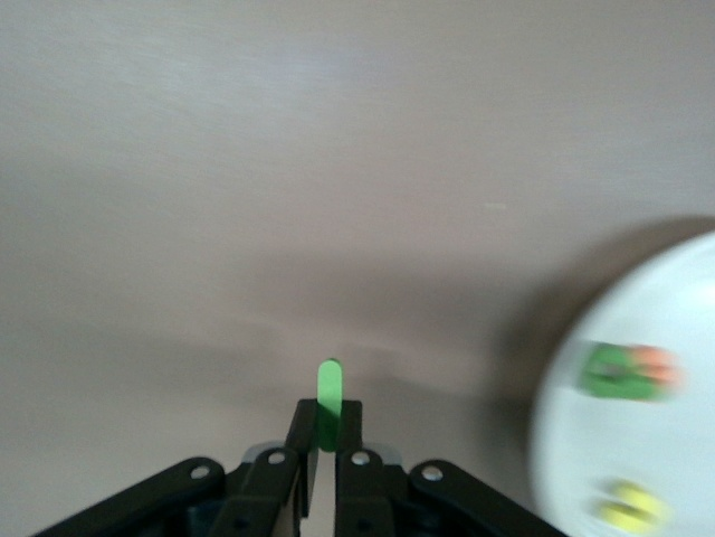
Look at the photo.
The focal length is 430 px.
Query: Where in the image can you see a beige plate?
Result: (671, 470)
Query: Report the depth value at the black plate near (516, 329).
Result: I'd need a view that shows the black plate, and this one doesn't.
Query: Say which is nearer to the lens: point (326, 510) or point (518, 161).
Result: Point (518, 161)
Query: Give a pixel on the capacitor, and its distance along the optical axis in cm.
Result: The camera can't see the capacitor from here.
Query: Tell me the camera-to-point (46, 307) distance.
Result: 20.0 cm
